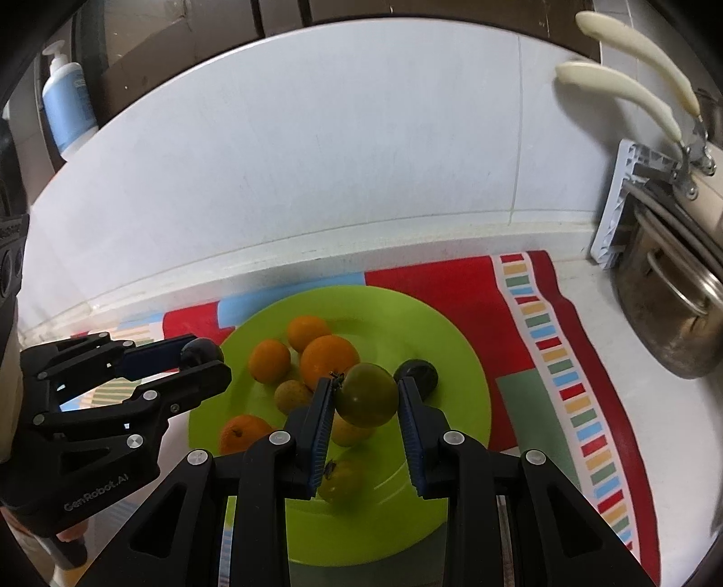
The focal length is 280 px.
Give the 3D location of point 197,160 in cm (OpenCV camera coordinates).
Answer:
(-14.3, -12.8, 18.1)

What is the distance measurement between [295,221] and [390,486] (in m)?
0.224

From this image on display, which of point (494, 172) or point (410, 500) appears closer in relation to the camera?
point (410, 500)

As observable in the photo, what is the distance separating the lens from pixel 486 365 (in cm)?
19.9

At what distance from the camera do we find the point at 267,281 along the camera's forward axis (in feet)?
0.860

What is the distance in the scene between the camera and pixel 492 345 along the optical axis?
0.688 ft

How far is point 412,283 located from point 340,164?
4.85 inches

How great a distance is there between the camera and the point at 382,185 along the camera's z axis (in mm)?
222

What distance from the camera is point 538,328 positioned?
0.697 ft

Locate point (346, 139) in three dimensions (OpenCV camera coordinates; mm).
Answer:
(-15, -135, 189)

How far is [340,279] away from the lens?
0.858ft

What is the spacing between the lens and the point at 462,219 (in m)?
0.247

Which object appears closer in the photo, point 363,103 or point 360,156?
point 363,103

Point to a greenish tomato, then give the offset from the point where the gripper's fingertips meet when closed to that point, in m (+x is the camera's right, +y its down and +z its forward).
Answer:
(366, 395), offset (-0.001, -0.003, -0.022)

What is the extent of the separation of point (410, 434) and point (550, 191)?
0.920 ft

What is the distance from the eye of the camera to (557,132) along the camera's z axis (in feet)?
0.577

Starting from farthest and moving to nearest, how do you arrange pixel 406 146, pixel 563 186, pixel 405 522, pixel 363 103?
pixel 563 186
pixel 406 146
pixel 363 103
pixel 405 522

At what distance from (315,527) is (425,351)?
14.2 cm
